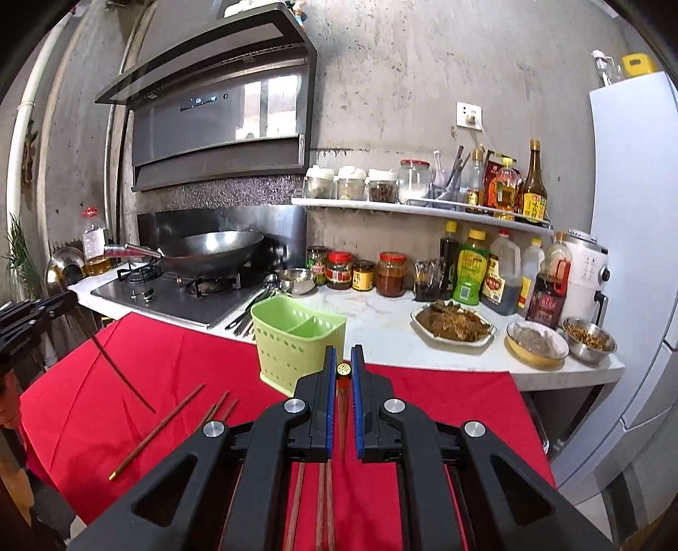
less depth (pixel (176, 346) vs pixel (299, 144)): pixel (176, 346)
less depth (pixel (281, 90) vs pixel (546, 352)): pixel (546, 352)
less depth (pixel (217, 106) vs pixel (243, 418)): pixel (243, 418)
